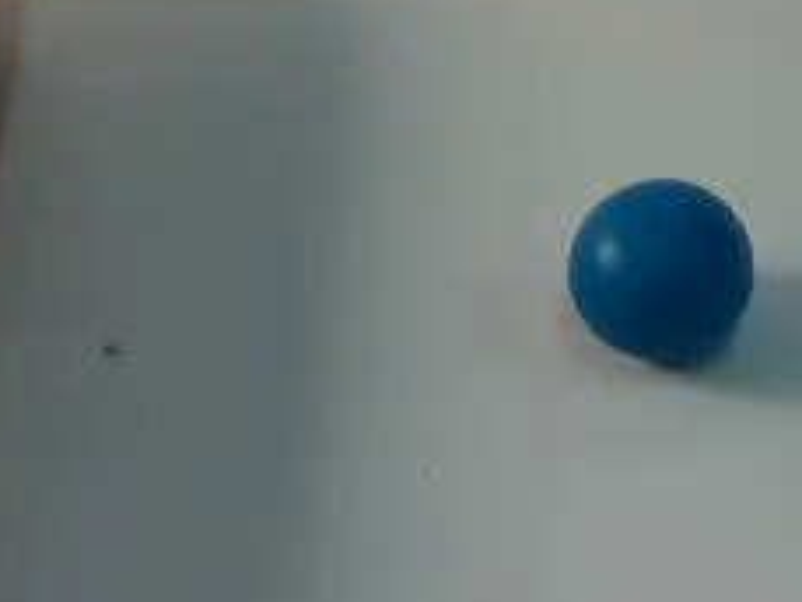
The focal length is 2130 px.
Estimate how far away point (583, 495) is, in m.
0.493
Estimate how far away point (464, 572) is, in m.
0.477
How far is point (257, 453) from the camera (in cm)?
49.8
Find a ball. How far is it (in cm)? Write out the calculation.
Position in the image: (660, 271)
Edge pixels: (579, 229), (745, 312)
Apparent size = sqrt((745 - 579)^2 + (312 - 229)^2) = 186 px
True size: about 4.4 cm
Distance = focal length * true size / apparent size = 2130 * 4.4 / 186 = 50.4 cm
